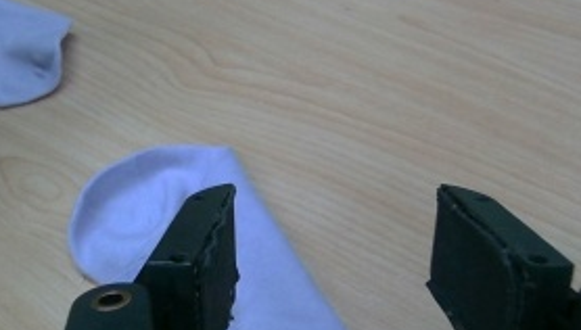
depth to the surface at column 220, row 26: 0.305 meters
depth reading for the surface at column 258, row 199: 0.206 meters
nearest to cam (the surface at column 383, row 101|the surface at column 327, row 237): the surface at column 327, row 237
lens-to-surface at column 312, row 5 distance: 0.319 meters
